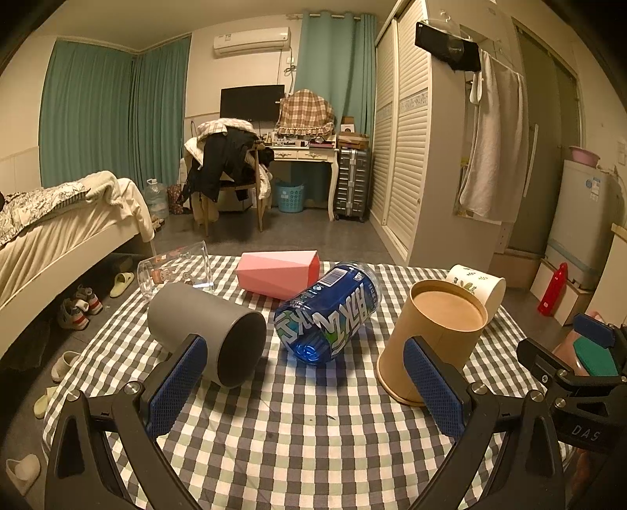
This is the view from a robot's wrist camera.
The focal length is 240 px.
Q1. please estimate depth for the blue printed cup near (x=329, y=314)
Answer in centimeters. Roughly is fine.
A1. About 20 cm.

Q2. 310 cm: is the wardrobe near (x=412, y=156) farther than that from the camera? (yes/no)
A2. No.

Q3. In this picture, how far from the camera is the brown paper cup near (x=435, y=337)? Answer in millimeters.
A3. About 152 mm.

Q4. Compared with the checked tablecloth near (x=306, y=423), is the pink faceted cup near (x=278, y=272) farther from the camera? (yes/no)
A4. Yes.

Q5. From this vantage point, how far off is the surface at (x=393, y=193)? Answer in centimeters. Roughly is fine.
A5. About 177 cm.

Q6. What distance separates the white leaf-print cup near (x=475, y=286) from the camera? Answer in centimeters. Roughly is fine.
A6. About 26 cm.

